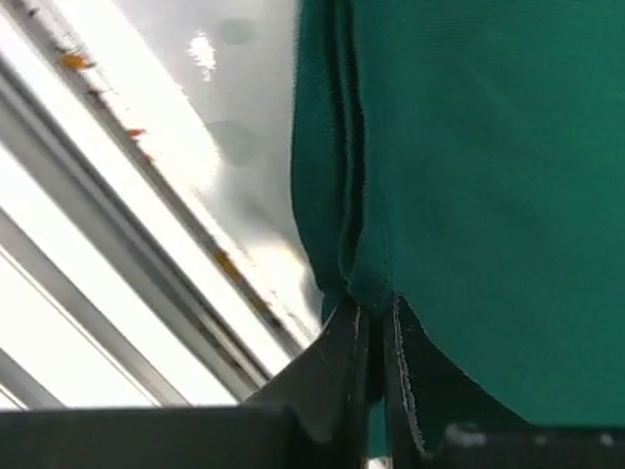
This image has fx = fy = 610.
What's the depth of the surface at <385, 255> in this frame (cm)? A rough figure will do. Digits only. 15
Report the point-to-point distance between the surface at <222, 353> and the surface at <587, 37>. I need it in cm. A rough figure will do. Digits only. 12
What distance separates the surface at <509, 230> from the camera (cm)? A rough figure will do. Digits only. 15
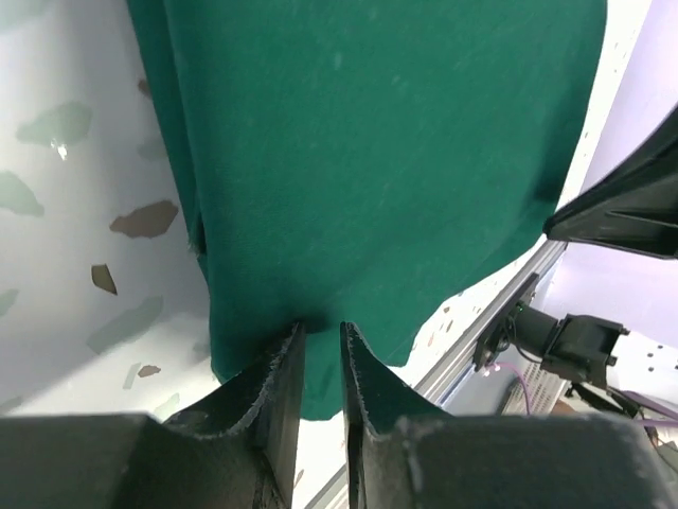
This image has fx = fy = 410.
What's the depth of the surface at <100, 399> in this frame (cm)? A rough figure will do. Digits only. 14
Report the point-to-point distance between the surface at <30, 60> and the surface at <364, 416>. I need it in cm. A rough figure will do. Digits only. 10
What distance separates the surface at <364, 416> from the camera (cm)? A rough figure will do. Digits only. 7
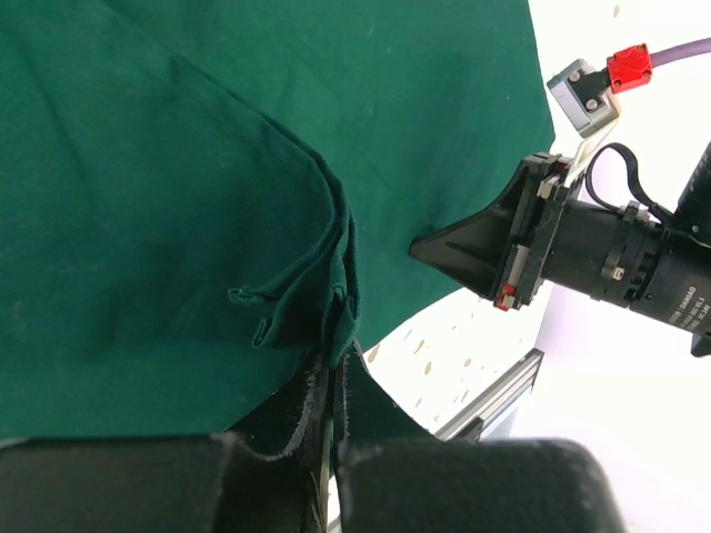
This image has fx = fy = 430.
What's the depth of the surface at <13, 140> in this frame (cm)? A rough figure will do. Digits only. 15
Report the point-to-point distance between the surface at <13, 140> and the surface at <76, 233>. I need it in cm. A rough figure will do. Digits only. 4
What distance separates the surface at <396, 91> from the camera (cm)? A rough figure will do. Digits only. 27
